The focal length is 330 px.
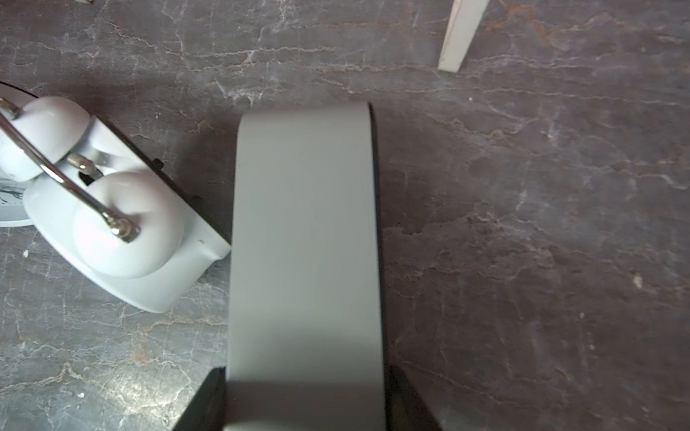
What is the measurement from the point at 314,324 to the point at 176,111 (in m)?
0.194

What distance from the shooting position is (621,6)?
0.727 feet

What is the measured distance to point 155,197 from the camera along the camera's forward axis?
0.109m

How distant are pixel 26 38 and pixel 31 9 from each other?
0.027 meters

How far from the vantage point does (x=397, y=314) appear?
189mm

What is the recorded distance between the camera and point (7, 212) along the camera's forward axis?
182 millimetres

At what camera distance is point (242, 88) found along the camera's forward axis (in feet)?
0.718

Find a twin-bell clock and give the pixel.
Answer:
[142, 284]

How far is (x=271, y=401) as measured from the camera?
8.3 cm

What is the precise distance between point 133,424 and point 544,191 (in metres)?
0.260

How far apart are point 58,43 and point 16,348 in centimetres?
21.0

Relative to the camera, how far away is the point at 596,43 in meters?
0.217

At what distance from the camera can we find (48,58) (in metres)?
0.229

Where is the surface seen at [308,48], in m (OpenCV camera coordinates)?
(-0.026, -0.108, 0.223)

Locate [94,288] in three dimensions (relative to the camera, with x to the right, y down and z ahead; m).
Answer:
(-0.158, 0.043, 0.195)

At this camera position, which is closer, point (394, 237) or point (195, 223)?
point (195, 223)

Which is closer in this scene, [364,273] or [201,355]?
[364,273]

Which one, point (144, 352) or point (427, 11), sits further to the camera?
point (427, 11)
